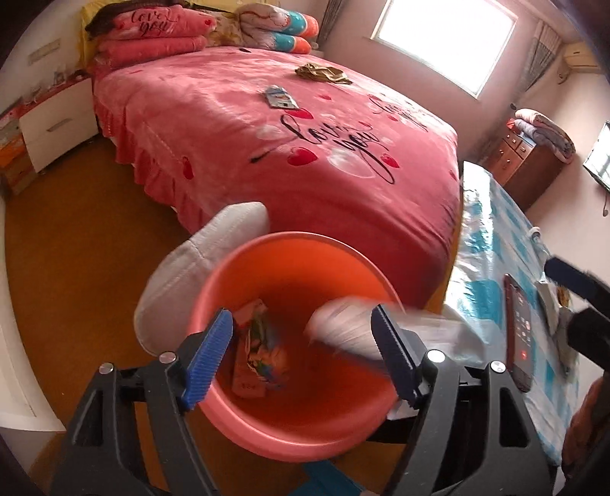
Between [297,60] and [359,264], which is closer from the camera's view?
[359,264]

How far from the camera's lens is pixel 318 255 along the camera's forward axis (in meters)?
0.268

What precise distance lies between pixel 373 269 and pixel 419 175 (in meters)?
0.382

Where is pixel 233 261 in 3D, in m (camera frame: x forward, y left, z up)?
(0.205, 0.061, -0.011)

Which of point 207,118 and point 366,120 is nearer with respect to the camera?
point 207,118

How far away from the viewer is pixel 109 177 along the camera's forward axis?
2.665 feet

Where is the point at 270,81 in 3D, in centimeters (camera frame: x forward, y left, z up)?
(70.1, 11.6, 62.0)

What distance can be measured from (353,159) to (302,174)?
0.129 metres

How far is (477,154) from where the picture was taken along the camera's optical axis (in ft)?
6.348

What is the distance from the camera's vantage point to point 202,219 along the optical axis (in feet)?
1.809

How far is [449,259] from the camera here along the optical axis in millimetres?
381

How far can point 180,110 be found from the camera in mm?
462

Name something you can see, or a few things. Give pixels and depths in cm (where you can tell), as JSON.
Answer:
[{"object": "orange basin", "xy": [290, 260], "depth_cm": 27.3}, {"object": "pink bed", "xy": [305, 153], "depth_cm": 39.3}, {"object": "colourful wrapper", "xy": [259, 355]}, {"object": "blue checked cloth", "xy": [488, 267], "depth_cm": 20.3}, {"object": "phone", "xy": [519, 336]}, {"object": "blurred white carton", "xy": [343, 328]}]

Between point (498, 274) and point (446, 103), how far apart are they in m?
2.733

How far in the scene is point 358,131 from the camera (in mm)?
562

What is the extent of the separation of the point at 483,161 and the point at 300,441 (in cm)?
282.7

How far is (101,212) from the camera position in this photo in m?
0.713

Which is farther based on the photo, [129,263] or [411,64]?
[411,64]
